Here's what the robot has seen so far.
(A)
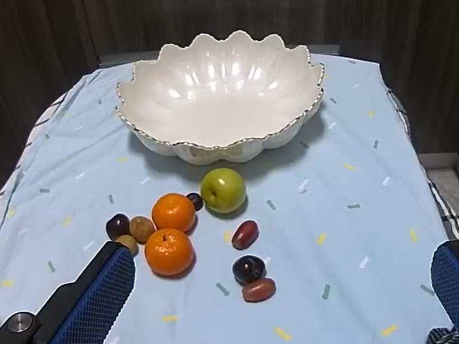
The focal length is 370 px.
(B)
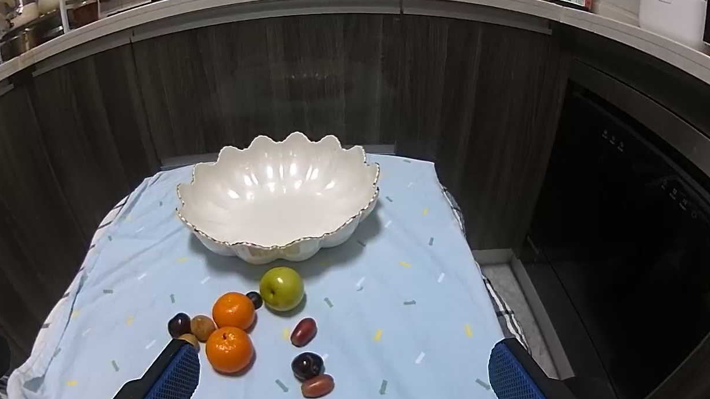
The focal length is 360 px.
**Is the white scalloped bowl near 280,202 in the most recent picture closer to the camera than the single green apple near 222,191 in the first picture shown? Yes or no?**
no

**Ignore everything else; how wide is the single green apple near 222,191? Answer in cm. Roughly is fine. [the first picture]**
5

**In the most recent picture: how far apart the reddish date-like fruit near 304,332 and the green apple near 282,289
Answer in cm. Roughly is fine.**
5

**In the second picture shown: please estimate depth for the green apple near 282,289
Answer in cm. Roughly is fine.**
37

